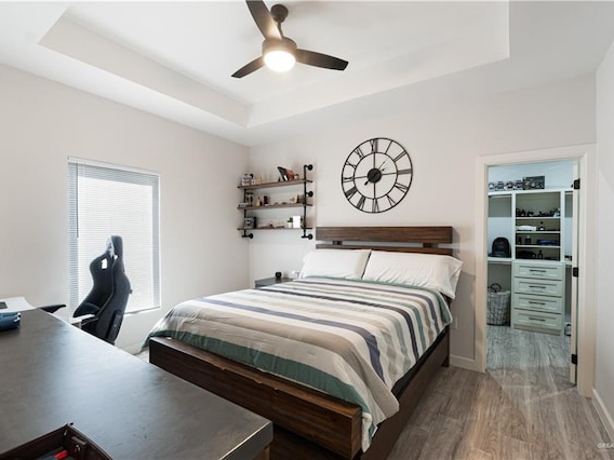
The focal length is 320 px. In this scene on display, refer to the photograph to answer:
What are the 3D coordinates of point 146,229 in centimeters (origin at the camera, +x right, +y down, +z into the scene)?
(-176, -1, 352)

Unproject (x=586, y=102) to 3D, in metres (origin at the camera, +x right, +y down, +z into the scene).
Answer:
(2.23, -1.02, 2.48)

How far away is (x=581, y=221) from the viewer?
8.27ft

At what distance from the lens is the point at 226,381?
1785 mm

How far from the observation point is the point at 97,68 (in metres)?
2.51

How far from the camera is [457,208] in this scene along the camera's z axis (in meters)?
3.06

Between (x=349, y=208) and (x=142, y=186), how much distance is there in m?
2.32

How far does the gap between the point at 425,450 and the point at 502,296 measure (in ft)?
10.3

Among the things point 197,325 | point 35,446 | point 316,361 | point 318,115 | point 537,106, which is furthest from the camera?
point 318,115

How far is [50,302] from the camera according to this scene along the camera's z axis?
108 inches

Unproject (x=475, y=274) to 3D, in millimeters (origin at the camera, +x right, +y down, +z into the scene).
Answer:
(1592, 424, 2961)

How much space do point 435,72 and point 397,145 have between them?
35.6 inches

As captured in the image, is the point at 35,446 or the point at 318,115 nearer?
the point at 35,446

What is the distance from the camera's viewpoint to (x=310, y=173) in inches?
160

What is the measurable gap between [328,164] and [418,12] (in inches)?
75.4

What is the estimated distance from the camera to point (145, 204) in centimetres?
350

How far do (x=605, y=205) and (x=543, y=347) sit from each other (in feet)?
6.62

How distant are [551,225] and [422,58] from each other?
3332 millimetres

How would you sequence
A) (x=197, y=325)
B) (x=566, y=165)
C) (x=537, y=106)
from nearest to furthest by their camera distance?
(x=197, y=325) → (x=537, y=106) → (x=566, y=165)

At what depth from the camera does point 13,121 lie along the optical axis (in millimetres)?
2548

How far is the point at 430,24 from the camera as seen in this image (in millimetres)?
2344

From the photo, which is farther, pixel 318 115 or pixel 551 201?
pixel 551 201

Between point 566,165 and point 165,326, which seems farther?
point 566,165
